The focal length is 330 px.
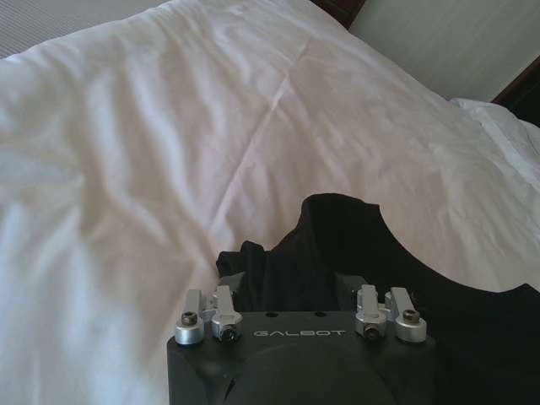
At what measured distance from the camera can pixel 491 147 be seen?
111.6 cm

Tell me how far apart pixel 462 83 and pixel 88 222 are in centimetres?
359.8

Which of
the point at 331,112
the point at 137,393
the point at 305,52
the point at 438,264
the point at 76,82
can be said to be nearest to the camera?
the point at 137,393

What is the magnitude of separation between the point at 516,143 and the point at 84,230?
55.57 inches

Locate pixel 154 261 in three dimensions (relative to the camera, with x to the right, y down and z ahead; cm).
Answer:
(-9.0, 4.2, 25.6)

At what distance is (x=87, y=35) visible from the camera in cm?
44.7

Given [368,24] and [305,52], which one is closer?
[305,52]

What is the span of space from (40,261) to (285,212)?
0.236 metres

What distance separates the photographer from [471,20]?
275.9 centimetres

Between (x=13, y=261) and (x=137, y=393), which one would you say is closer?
(x=137, y=393)

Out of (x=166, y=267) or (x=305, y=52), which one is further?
(x=305, y=52)

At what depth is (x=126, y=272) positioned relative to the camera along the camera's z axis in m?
0.238

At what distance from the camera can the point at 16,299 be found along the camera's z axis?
0.666ft

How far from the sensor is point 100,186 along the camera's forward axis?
290 mm

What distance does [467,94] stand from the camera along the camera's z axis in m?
3.088

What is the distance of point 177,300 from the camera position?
0.240m

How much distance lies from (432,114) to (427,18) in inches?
94.50

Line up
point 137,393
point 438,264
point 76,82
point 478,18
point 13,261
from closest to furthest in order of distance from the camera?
point 137,393
point 13,261
point 76,82
point 438,264
point 478,18

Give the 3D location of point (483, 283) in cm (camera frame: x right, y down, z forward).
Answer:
(32.8, 11.7, 50.7)

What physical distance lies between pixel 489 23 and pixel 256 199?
11.078ft

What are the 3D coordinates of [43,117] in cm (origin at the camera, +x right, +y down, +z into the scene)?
(-21.9, -8.6, 31.8)

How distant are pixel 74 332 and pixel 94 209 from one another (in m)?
0.103

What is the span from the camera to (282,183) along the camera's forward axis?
0.405 m
